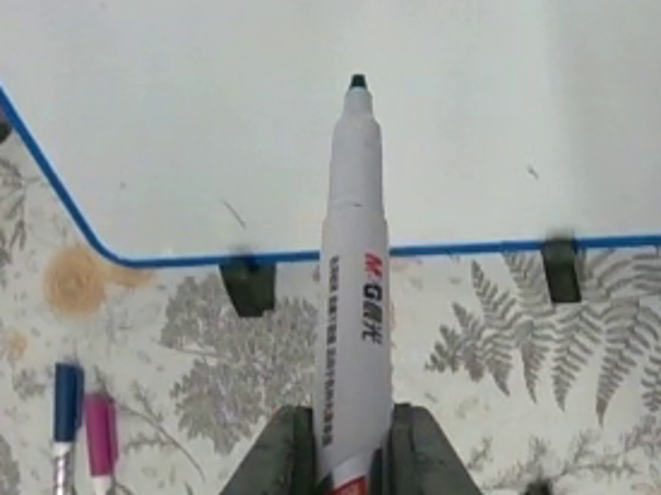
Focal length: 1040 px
Question: What's the distance from my viewpoint to the surface at <37, 49>?
Answer: 44.0 cm

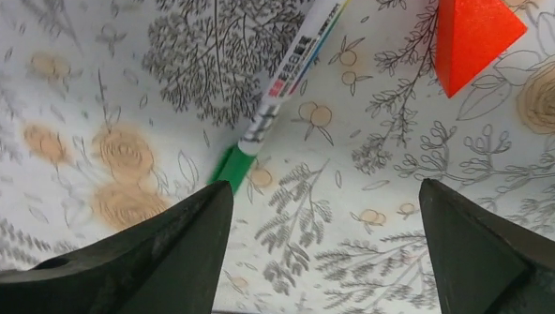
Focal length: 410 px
Question: What's the distance from my viewpoint to the surface at <121, 294>?
Answer: 7.7 cm

